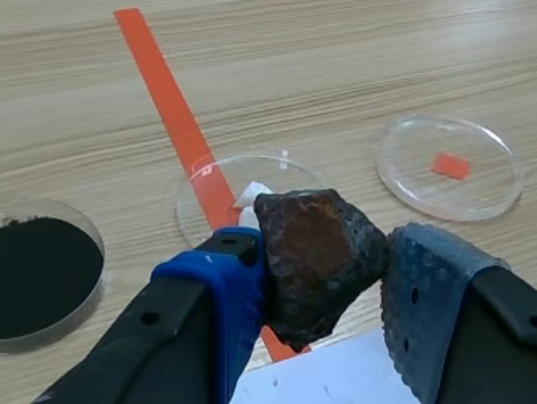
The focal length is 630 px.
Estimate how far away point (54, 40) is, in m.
0.45
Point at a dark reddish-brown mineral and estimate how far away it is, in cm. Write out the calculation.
Pixel: (324, 252)
Endpoints: (270, 273), (387, 259)
Size in pixels = sqrt((387 - 270)^2 + (273 - 259)^2) = 118 px
Actual size: about 2.8 cm
Depth = focal length * actual size / size in pixels = 630 * 2.8 / 118 = 14.9 cm
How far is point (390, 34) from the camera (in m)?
0.49
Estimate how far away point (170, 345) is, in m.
0.10
